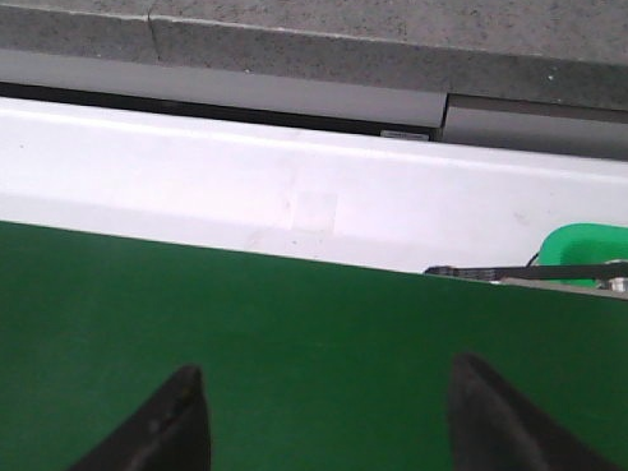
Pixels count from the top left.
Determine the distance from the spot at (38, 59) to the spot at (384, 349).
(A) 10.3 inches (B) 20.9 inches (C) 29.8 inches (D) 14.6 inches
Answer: D
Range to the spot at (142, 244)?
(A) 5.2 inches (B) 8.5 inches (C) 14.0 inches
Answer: C
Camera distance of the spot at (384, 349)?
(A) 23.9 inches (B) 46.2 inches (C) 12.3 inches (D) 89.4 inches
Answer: C
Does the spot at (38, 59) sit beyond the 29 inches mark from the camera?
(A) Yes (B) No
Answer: B
